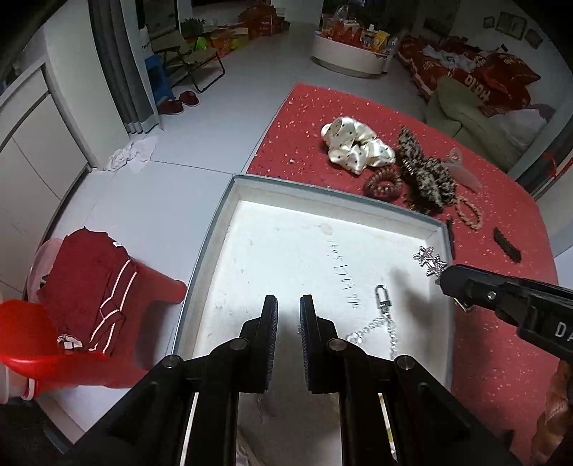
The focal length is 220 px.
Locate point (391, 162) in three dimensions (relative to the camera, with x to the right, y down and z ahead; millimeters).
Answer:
(126, -100, 236)

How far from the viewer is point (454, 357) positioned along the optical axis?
15.8cm

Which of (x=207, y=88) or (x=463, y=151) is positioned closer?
(x=463, y=151)

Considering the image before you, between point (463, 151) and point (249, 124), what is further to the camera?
point (249, 124)

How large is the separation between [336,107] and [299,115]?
0.268ft

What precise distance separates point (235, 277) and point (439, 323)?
18.7 centimetres

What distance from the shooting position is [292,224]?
0.657 feet

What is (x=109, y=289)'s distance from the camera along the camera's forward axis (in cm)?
37.5

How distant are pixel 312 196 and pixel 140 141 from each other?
1.368 m

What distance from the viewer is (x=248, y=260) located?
183 mm

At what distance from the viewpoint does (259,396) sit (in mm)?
136

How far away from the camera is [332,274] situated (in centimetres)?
18.3

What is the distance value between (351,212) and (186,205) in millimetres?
844

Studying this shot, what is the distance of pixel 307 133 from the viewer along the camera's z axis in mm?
267

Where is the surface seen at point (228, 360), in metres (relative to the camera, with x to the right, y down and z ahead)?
(-0.021, 0.040, 0.068)

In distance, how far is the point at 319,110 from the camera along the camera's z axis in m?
0.301

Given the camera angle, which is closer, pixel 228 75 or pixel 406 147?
pixel 406 147
